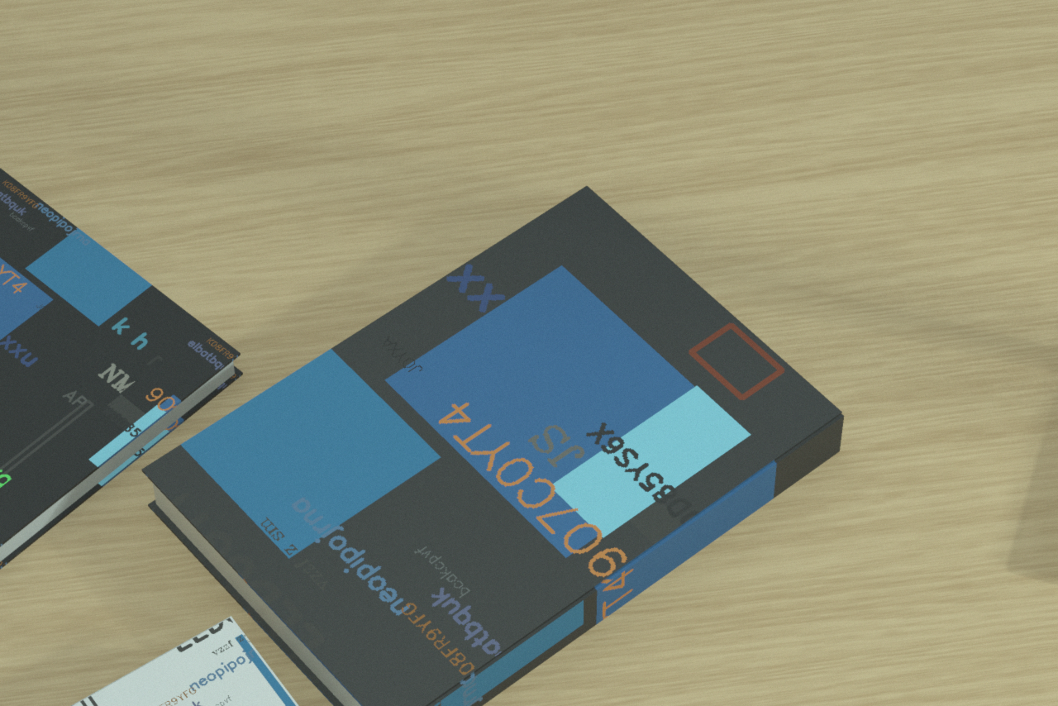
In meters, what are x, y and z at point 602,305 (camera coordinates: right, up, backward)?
(0.022, 0.014, -0.940)

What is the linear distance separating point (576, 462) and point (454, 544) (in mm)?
46

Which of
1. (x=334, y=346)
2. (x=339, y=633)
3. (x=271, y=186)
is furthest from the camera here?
(x=271, y=186)

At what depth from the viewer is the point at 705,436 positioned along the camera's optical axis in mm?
909

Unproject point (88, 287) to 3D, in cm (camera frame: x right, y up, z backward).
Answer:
(-13.7, 2.0, -95.6)

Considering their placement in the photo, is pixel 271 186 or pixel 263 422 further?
pixel 271 186

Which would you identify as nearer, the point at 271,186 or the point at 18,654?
the point at 18,654

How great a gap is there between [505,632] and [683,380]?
10.4 cm

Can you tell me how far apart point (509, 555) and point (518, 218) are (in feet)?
0.473

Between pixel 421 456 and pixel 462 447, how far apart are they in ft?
0.041

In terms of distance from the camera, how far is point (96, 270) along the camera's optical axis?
37.81 inches

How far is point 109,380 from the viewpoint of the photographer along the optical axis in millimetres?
934

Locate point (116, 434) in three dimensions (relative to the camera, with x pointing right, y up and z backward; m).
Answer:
(-0.123, -0.024, -0.921)

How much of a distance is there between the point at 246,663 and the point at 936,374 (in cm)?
23.6

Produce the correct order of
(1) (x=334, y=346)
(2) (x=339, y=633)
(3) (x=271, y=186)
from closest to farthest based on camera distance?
(2) (x=339, y=633), (1) (x=334, y=346), (3) (x=271, y=186)

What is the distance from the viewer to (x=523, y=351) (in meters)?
0.929

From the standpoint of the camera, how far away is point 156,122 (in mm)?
1013

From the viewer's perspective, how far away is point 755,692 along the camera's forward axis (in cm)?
87.7

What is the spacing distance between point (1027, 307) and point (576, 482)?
16.4cm

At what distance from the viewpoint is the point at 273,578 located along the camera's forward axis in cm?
87.9

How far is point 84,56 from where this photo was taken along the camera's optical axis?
1032 millimetres

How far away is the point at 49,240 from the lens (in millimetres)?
968
